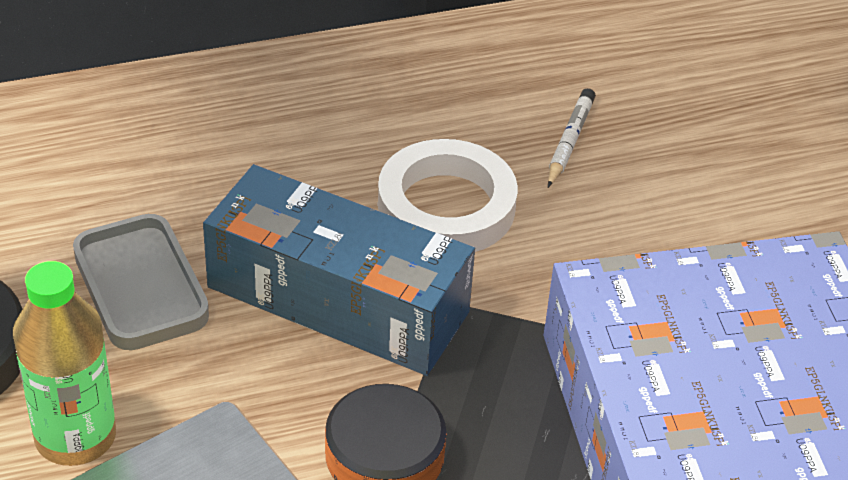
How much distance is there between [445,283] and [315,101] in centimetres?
31.5

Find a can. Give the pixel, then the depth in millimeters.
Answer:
[385,435], 1152 millimeters

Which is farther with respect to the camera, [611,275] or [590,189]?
[590,189]

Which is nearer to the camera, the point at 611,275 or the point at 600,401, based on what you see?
the point at 600,401

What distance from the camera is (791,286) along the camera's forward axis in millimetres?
1208

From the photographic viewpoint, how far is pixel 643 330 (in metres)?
1.17

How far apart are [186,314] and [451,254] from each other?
212 millimetres

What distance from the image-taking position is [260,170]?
1.28 meters

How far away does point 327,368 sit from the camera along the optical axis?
1.24 metres

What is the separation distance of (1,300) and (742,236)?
0.59m

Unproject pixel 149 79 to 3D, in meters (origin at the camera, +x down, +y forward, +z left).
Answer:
(-0.143, 1.470, 0.244)

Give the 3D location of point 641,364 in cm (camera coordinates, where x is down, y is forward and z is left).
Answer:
(8.6, 114.8, -15.1)

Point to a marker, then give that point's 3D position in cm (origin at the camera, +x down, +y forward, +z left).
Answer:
[571, 134], at (-9.1, 142.2, -12.7)

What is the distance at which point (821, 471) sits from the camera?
3.572 feet

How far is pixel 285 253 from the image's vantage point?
1.22 m

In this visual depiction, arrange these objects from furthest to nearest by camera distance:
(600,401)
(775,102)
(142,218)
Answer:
(775,102) > (142,218) > (600,401)

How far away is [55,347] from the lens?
1085mm

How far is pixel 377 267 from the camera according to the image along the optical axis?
1.22 m
